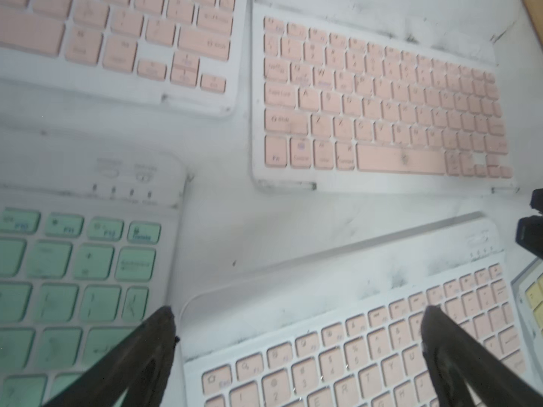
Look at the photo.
[request] vertical distance from gripper axis to the mint green keypad @ (2, 266) (end-effector frame) (cm)?
[reply] 0.9 centimetres up
[request] how far ahead along the gripper direction is the mint green keypad @ (2, 266)
I need it in cm.
[reply] 1.8 centimetres
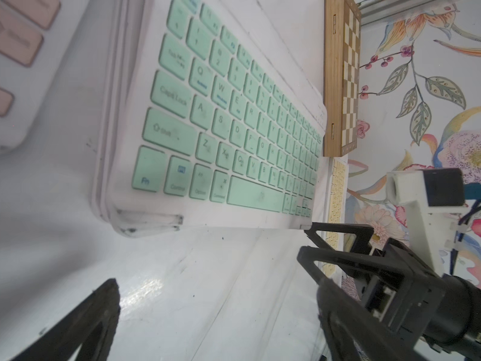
[request] vertical distance from gripper axis to the mint keyboard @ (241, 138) (end-effector frame) (cm)?
[reply] 4.6 centimetres up
[request] how far ahead along the gripper direction is the chessboard @ (341, 41)
I need it in cm.
[reply] 31.1 centimetres
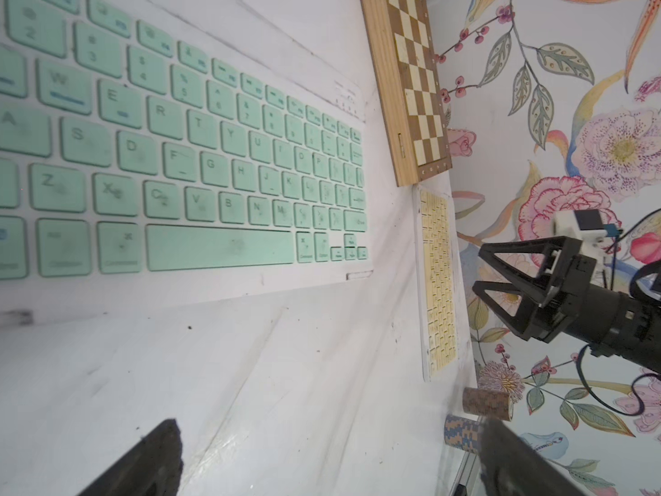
[request] vertical distance from gripper axis to the mint keyboard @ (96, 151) (end-effector frame) (cm)?
[reply] 7.2 centimetres up
[request] how far ahead along the gripper direction is the chessboard @ (397, 19)
I need it in cm.
[reply] 33.4 centimetres
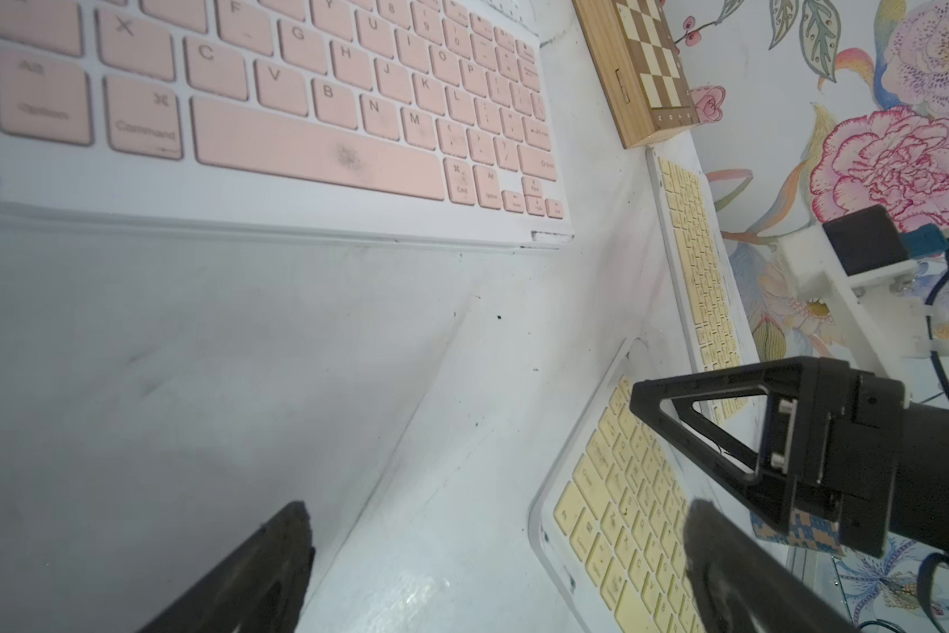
[request] vertical distance from gripper axis to the wooden chessboard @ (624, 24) (end-effector frame) (cm)?
[reply] 13.8 centimetres up
[request] how far ahead along the gripper direction is the yellow keypad @ (695, 246)
I need it in cm.
[reply] 29.8 centimetres
